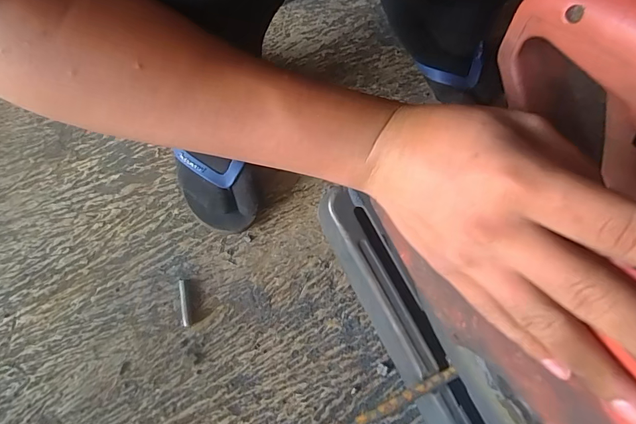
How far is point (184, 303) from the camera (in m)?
0.480
